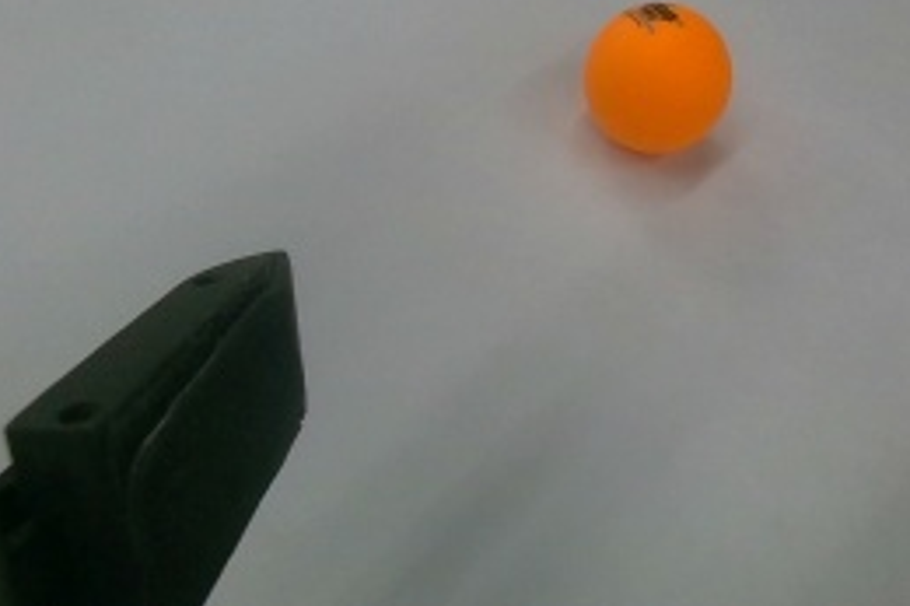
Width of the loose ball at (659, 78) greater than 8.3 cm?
No
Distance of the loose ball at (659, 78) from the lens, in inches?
About 7.5 in
